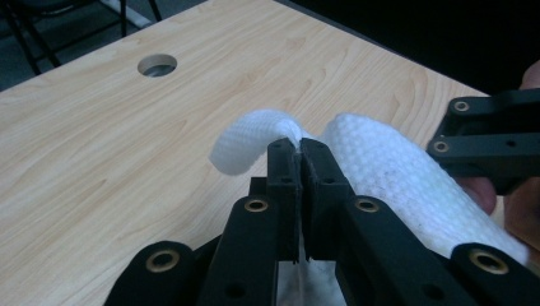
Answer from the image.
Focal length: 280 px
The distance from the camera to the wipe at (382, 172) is 92 millimeters.
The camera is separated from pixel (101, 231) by 224 millimeters.
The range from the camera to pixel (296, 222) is 79 millimeters.
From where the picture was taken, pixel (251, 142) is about 126 millimeters away.
